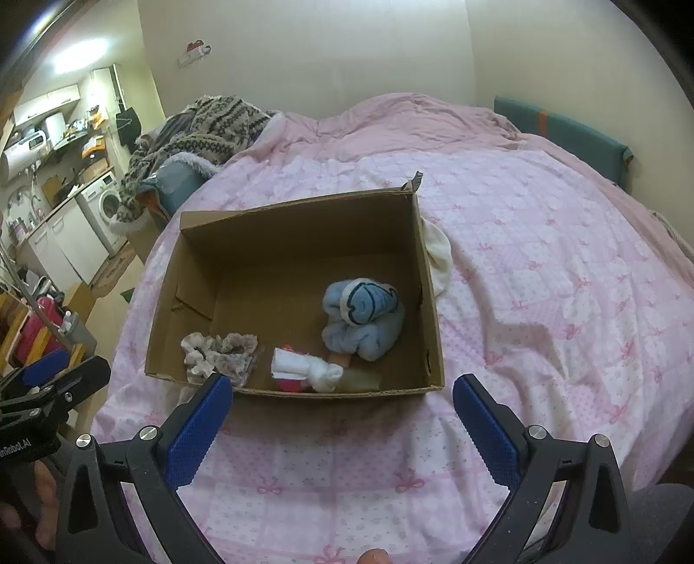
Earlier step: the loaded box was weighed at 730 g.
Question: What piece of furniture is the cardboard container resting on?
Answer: A bed

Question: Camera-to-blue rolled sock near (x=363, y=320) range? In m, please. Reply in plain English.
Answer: The distance between the lens and the blue rolled sock near (x=363, y=320) is 0.254 metres.

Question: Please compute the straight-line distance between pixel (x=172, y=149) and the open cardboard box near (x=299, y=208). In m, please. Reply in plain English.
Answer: The vector from pixel (x=172, y=149) to the open cardboard box near (x=299, y=208) has a length of 0.643 metres.

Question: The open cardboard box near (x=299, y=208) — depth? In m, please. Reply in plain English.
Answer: The range from the camera to the open cardboard box near (x=299, y=208) is 0.264 metres.

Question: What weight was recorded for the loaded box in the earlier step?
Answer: The loaded box was recorded at 730 g.

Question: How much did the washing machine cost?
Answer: Can't tell from the photo

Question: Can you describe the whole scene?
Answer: An open cardboard box holding a few soft, bundled items sits on a bed with pink and white patterned bedding. Two black gripper jaws with blue pads reach in from the bottom of the view. A kitchen area with cabinets and a washing machine is visible in the background on the left.

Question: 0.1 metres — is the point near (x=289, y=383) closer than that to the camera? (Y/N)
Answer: N

